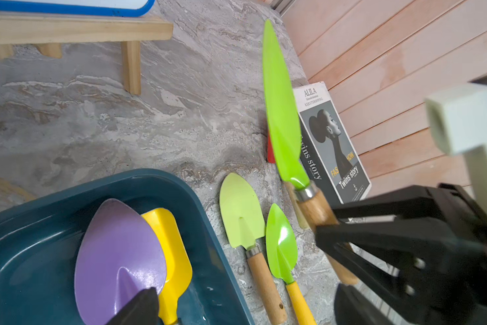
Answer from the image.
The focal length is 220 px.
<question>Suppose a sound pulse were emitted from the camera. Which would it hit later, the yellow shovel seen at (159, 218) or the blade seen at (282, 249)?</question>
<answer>the blade</answer>
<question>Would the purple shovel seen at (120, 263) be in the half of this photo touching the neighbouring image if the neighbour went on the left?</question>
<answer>yes</answer>
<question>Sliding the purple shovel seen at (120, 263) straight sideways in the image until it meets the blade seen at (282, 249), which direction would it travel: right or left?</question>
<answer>right</answer>
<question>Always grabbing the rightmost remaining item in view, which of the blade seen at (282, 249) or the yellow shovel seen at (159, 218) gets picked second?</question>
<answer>the yellow shovel</answer>
